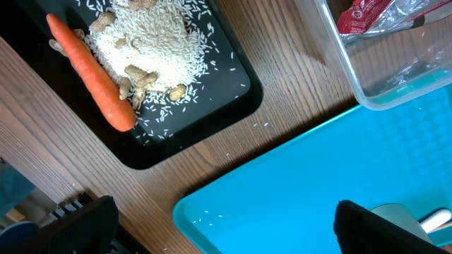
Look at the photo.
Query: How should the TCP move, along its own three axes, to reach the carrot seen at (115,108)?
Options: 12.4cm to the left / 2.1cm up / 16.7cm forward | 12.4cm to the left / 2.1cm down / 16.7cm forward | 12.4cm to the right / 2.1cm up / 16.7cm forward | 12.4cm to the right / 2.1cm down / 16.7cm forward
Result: 12.4cm to the left / 2.1cm down / 16.7cm forward
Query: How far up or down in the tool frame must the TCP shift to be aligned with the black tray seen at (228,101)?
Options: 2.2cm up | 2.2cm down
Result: 2.2cm down
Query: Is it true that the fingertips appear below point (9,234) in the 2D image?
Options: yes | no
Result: no
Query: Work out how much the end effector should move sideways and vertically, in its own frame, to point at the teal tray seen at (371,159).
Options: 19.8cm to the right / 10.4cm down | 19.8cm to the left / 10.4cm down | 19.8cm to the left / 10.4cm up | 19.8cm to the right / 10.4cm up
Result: 19.8cm to the right / 10.4cm down
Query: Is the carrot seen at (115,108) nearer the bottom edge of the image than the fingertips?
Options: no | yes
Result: no
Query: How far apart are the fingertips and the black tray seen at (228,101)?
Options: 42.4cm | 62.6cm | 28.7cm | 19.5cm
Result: 19.5cm
